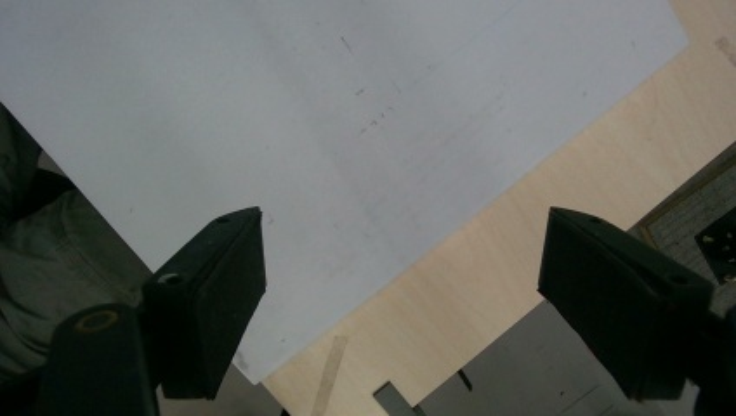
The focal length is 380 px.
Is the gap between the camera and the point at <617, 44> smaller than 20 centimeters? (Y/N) N
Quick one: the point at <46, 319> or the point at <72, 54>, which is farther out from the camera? point at <46, 319>
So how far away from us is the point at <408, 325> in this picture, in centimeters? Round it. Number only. 35
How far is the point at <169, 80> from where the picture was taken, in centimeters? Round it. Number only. 29
